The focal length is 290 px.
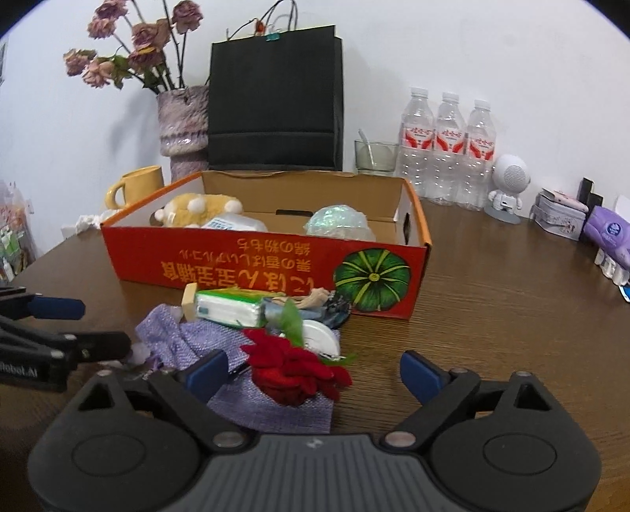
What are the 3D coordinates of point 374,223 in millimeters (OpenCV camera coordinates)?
(86, -88, 418)

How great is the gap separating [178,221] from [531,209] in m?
0.68

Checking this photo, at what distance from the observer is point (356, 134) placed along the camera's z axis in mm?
544

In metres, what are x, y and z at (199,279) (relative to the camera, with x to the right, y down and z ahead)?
(-0.109, -0.004, 0.261)

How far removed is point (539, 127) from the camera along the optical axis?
0.41 meters

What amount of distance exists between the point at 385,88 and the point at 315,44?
0.579 ft

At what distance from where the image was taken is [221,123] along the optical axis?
0.48 meters

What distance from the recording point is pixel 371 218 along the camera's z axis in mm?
426

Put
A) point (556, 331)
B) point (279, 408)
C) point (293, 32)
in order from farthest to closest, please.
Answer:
1. point (293, 32)
2. point (556, 331)
3. point (279, 408)

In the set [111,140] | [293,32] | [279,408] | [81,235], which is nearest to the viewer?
[279,408]

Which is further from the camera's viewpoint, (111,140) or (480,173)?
(111,140)

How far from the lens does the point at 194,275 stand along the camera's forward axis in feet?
0.85

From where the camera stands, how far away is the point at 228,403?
0.532 ft

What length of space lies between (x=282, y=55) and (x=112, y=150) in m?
0.65

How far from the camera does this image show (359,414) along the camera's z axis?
0.552 ft

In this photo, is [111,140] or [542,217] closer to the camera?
[542,217]

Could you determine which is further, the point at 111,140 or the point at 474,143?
the point at 111,140

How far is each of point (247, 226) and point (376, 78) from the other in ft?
1.42

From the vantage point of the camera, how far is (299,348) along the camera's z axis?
14.4 centimetres

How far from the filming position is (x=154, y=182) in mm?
507

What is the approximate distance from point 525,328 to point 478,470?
253mm

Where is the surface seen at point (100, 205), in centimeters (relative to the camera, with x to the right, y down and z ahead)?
(-76.0, -27.7, 80.6)

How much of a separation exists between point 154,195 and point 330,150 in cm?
29.5
